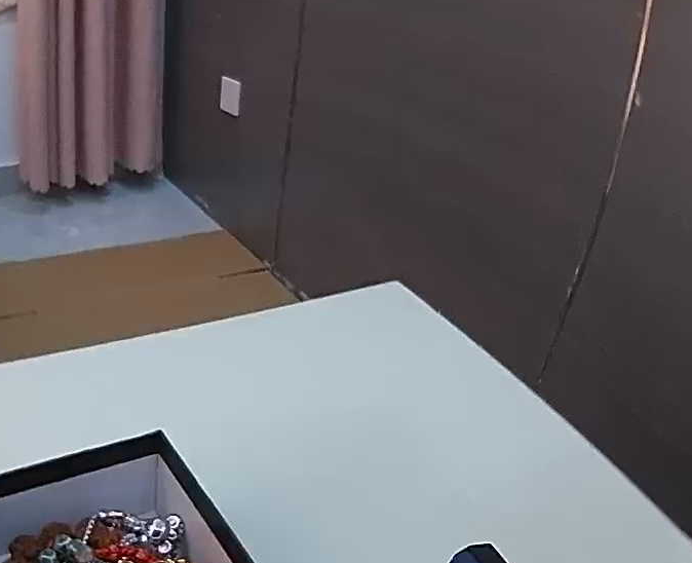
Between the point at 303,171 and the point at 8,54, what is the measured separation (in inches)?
37.03

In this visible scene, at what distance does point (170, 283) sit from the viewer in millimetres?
1397

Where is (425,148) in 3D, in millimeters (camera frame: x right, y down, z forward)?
(138, -219, 1033)

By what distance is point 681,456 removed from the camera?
71.2 cm

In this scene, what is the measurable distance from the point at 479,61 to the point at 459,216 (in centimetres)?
24.5

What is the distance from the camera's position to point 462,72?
939mm

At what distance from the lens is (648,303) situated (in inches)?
29.34

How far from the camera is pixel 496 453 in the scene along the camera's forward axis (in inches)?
16.42

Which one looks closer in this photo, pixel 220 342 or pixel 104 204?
pixel 220 342

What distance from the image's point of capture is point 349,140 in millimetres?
1193

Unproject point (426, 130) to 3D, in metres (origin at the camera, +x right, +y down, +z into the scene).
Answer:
(0.140, -0.246, 1.025)

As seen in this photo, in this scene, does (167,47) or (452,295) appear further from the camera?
(167,47)

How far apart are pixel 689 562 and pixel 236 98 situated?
1401 mm

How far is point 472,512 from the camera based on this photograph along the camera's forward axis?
0.37 metres

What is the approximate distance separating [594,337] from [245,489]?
62.0 cm

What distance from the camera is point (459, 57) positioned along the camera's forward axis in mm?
936

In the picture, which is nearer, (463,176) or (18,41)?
(463,176)
